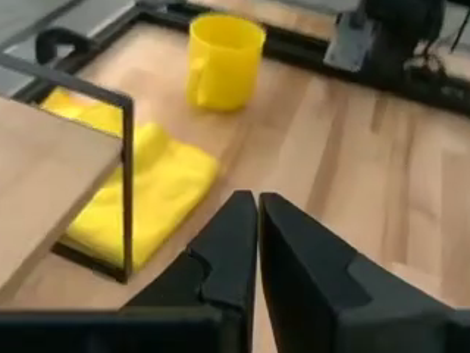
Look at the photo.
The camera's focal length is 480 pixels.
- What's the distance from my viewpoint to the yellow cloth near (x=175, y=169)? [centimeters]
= 47
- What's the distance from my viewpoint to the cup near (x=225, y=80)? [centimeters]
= 54
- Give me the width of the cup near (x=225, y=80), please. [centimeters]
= 8
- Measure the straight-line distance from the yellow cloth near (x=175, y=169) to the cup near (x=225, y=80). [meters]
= 0.13
